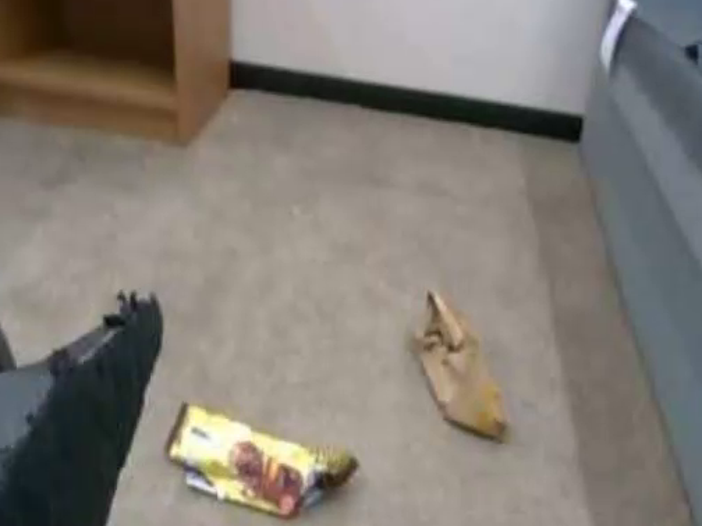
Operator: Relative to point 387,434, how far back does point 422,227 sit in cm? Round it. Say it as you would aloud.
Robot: thirty-nine centimetres
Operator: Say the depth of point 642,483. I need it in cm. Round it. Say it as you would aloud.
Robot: seventy-six centimetres
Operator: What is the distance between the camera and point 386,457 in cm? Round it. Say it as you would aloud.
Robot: seventy-six centimetres
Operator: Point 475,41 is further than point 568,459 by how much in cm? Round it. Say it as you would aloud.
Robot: seventy-six centimetres
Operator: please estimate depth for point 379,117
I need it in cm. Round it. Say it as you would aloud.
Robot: one hundred fifty-seven centimetres
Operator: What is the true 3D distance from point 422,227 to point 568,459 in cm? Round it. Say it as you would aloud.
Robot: forty-eight centimetres
